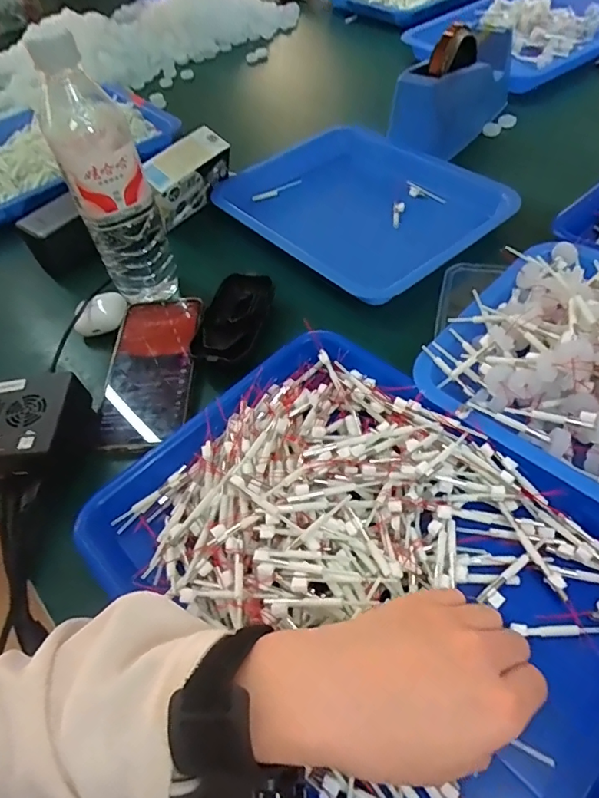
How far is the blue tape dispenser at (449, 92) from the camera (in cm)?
61.3
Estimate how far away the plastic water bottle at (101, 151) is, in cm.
43.7
